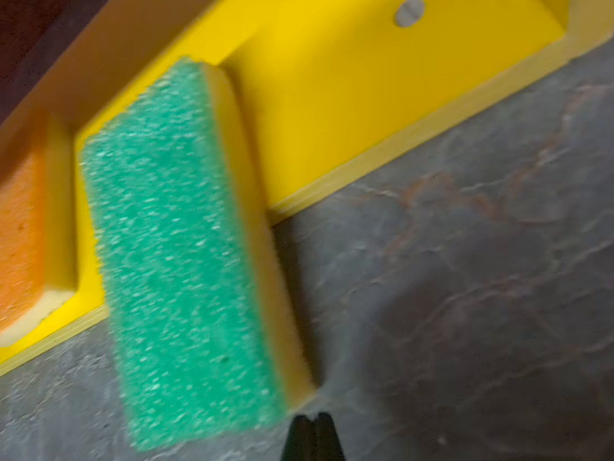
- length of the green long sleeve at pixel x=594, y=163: Not in this picture.
